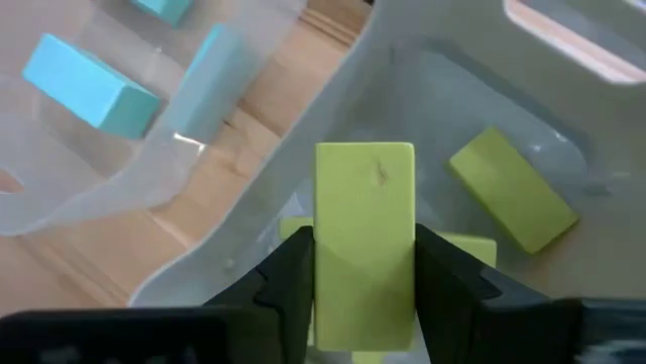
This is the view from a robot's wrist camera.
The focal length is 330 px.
Q: Which has more distance from the camera: the surface at (453, 141) or the surface at (401, 167)?
a. the surface at (453, 141) b. the surface at (401, 167)
A: a
Q: Does the surface at (186, 46) appear deeper in the image than the lime green block @ (364, 222)?
a. Yes b. No
A: a
Q: Compare the depth of the surface at (207, 261) and the surface at (367, 161). Which is farther?
a. the surface at (367, 161) b. the surface at (207, 261)
A: b
Q: From the lime green block @ (364, 222), how far is the surface at (186, 46)?
a. 355 mm b. 182 mm
A: b
Q: Please identify which of the surface at (63, 299) and the surface at (528, 177) is nearest the camera.
a. the surface at (63, 299) b. the surface at (528, 177)
A: b
